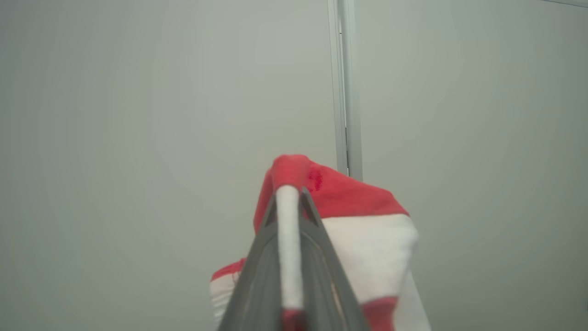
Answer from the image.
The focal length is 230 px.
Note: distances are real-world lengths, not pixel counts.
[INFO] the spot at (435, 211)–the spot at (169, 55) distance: 838 mm
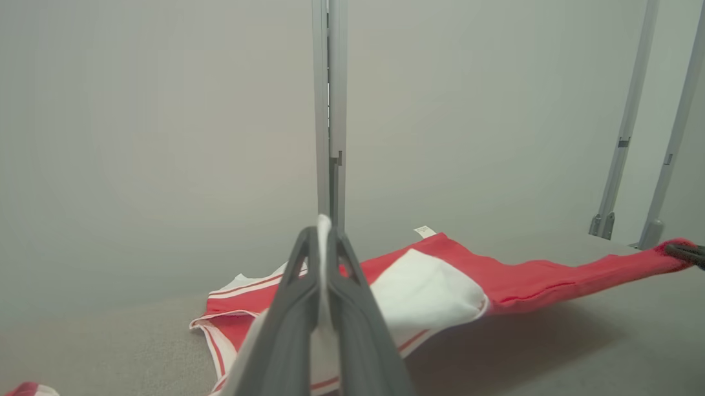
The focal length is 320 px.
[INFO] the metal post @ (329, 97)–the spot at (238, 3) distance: 238 mm
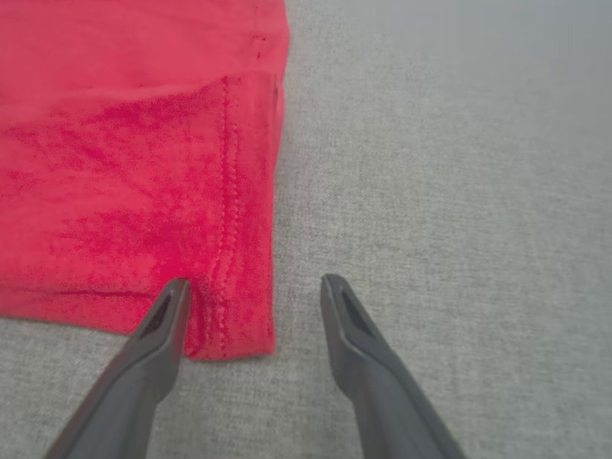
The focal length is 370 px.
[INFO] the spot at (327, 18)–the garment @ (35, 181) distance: 174 mm
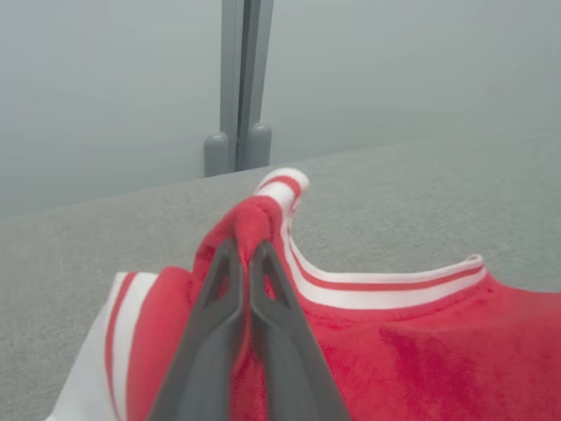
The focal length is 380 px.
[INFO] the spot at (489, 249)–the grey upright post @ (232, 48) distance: 386 mm
